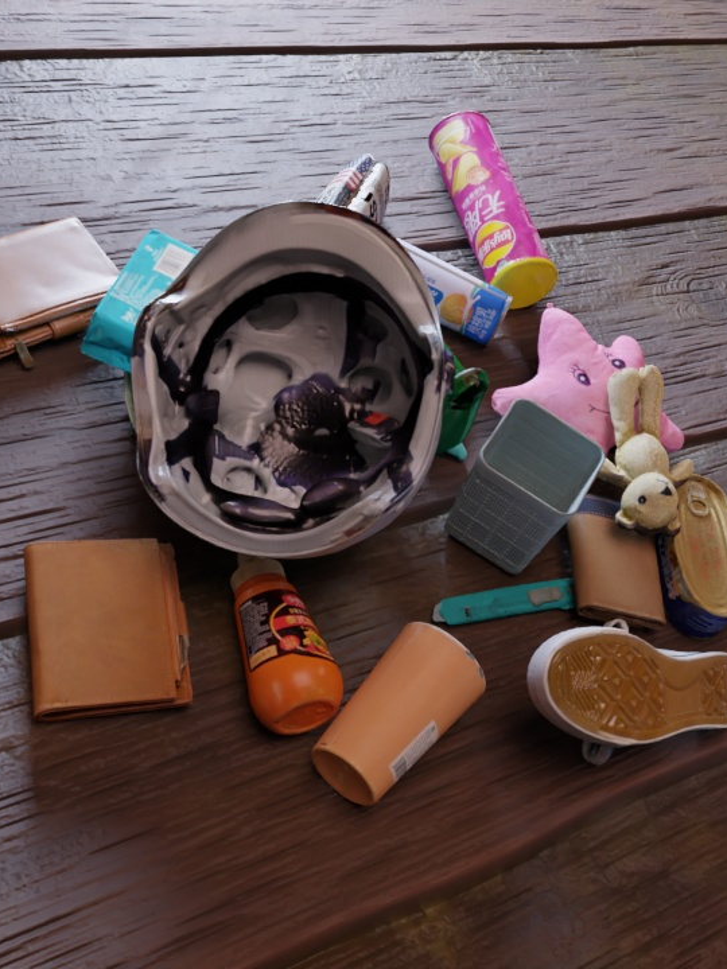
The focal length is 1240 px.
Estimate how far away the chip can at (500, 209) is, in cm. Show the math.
Edges: (448, 115), (536, 304)
Actual span across the line of sight ≈ 21.1 cm
Apparent span = sqrt((536 - 448)^2 + (304 - 115)^2) = 208 px
Depth = focal length * actual span / apparent span = 1240 * 21.1 / 208 = 125.8 cm
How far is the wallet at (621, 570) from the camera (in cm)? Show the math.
Edges: (614, 500), (631, 625)
Actual span across the line of sight ≈ 11.0 cm
Apparent span = sqrt((631 - 614)^2 + (625 - 500)^2) = 126 px
Depth = focal length * actual span / apparent span = 1240 * 11.0 / 126 = 108.3 cm
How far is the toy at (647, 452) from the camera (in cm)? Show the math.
Edges: (621, 369), (670, 533)
Actual span across the line of sight ≈ 15.0 cm
Apparent span = sqrt((670 - 621)^2 + (533 - 369)^2) = 171 px
Depth = focal length * actual span / apparent span = 1240 * 15.0 / 171 = 108.8 cm
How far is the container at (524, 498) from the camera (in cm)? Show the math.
Edges: (564, 422), (477, 554)
Actual span across the line of sight ≈ 13.2 cm
Apparent span = sqrt((564 - 477)^2 + (554 - 422)^2) = 158 px
Depth = focal length * actual span / apparent span = 1240 * 13.2 / 158 = 103.6 cm
